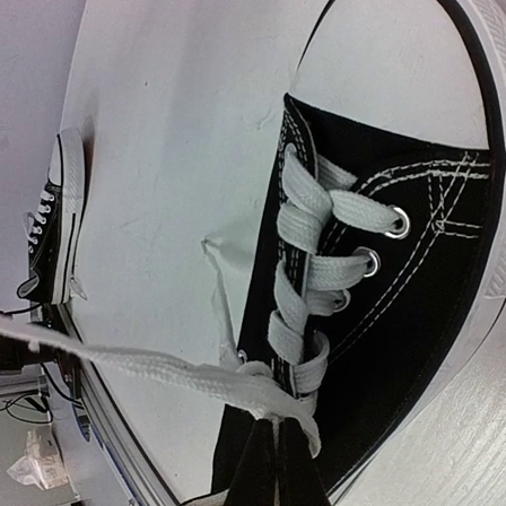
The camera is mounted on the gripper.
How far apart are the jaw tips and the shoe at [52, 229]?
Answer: About 42.3 centimeters.
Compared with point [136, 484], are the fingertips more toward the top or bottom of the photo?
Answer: Top.
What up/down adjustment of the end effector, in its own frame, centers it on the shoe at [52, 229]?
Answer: 9.0 centimeters down.
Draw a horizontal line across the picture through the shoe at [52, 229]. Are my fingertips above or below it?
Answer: Below.
